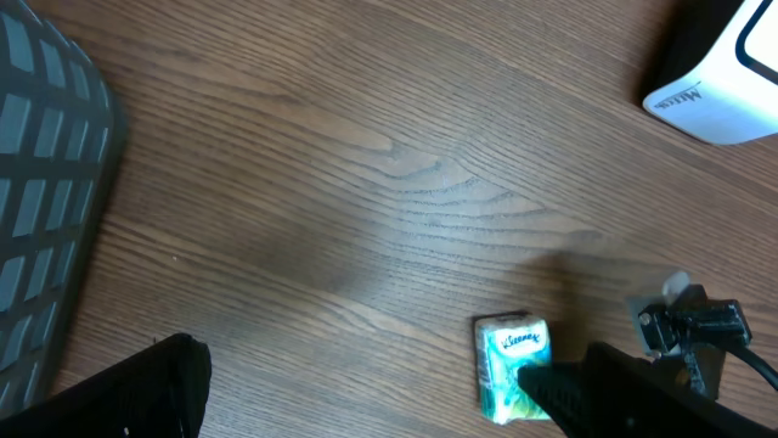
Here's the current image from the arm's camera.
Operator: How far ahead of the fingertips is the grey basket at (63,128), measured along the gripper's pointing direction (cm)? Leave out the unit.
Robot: 11.4
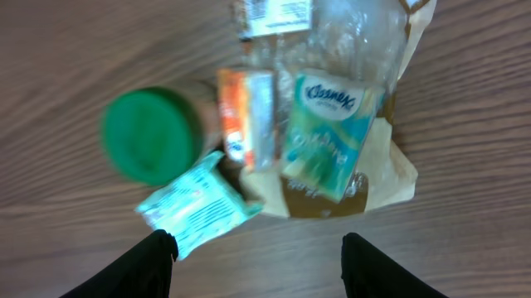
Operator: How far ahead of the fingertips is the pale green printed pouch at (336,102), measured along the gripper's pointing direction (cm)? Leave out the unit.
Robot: 8.1
